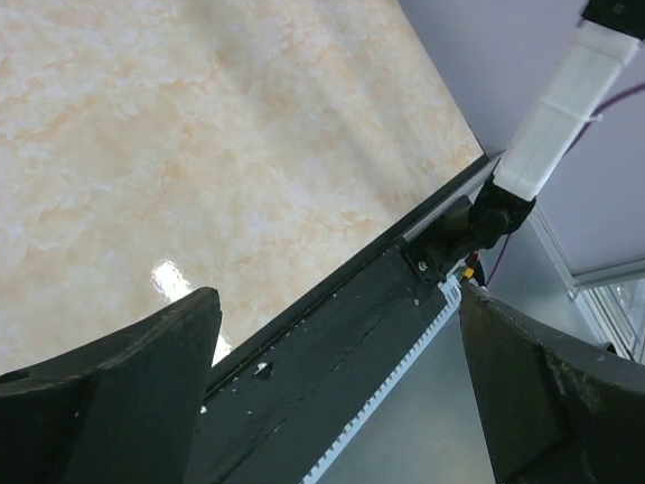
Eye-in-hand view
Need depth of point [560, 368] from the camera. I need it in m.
Point [560, 368] sits 0.079 metres from the camera.
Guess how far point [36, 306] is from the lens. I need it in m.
The picture puts point [36, 306] at a depth of 0.330 metres.
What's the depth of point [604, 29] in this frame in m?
The distance from the camera to point [604, 29] is 0.369 metres.
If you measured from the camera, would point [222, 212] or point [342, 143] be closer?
Of point [222, 212] and point [342, 143], nearest the camera position is point [222, 212].
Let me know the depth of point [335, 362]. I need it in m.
Relative to the camera, point [335, 362] sits at a depth of 0.465 metres.
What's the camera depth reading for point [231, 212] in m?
The z-distance from the camera to point [231, 212] is 0.451 metres.
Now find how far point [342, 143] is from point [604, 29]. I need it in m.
The segment joining point [604, 29] and point [342, 143] has a length of 0.308 metres.
